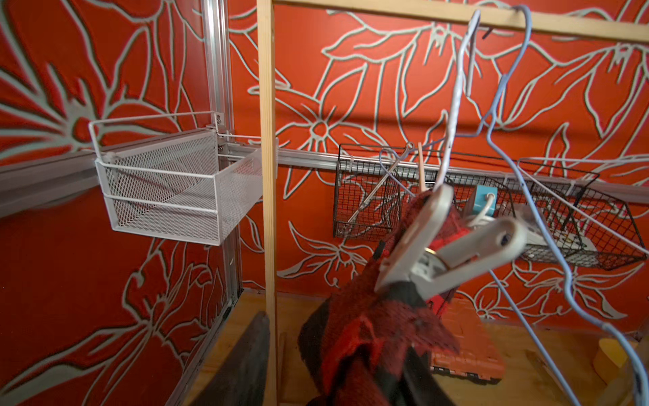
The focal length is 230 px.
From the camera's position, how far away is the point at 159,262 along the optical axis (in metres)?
0.40

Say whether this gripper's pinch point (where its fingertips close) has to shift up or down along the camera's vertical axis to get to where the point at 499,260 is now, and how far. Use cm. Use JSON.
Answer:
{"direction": "up", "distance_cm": 3.2}

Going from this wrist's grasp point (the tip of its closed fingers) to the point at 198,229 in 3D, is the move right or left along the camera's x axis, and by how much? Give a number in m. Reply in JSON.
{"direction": "left", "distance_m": 0.157}

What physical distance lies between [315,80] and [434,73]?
0.25m

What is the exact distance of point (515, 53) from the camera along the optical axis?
0.45 meters

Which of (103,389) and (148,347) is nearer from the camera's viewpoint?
(103,389)

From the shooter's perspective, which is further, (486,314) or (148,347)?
(486,314)

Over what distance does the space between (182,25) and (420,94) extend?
46.5 cm

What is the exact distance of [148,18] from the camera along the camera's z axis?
0.33m

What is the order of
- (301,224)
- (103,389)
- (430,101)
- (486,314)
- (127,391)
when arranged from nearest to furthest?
(103,389), (127,391), (430,101), (301,224), (486,314)

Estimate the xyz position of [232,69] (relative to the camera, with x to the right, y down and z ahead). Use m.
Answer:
(-0.210, -0.261, 0.499)

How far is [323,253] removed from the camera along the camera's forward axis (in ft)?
2.13

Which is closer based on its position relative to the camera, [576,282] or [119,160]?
[119,160]

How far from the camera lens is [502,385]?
49.6 centimetres

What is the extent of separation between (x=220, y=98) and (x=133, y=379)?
500 millimetres

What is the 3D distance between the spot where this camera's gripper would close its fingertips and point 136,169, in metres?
0.27

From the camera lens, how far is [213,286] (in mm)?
591

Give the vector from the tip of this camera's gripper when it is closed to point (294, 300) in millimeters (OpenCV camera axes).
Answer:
(-97, 232, 565)

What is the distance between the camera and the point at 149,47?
331mm

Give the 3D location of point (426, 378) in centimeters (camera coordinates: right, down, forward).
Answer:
(2.6, 4.6, 6.1)

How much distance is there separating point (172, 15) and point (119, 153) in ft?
0.81

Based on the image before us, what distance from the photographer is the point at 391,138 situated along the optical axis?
1.726 feet

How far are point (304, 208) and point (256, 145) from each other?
0.19 meters

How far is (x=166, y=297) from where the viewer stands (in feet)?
1.39

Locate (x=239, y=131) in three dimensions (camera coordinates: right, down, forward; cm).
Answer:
(-21.3, -14.6, 54.5)

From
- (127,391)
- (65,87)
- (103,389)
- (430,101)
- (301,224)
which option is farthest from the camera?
(301,224)

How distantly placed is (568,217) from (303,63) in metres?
0.69
